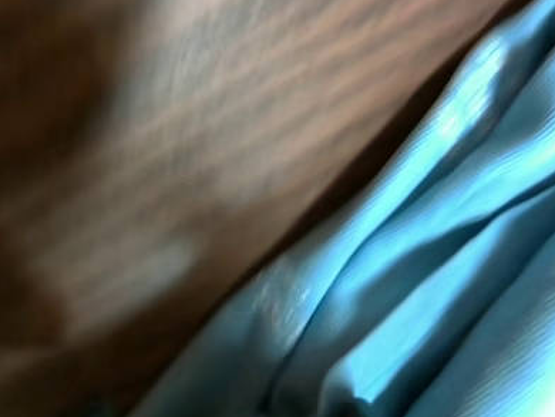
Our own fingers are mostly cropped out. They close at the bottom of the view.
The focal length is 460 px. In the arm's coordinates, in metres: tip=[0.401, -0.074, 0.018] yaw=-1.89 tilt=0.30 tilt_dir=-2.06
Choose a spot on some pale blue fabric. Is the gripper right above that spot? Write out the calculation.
Pale blue fabric: pixel (490, 272)
Where the gripper would land: (209, 377)
Offset right in the picture ≈ 0.059 m
Offset up in the picture ≈ 0.025 m
Picture right, in the arm's axes = (cos(yaw), sin(yaw)) = (cos(-1.89), sin(-1.89)) = (-0.314, -0.949)
Picture up, in the arm's axes = (-sin(yaw), cos(yaw)) = (0.949, -0.314)
Move = offset right · picture right + offset up · picture up = 0.059 · (-0.314, -0.949) + 0.025 · (0.949, -0.314) = (0.005, -0.064) m
Goal = tip + move = (0.401, -0.074) + (0.005, -0.064) = (0.406, -0.138) m
Distance to move = √(0.005² + (-0.064)²) = 0.064 m
Lined up (within 0.02 m)? 0.064 ≥ 0.02, so no
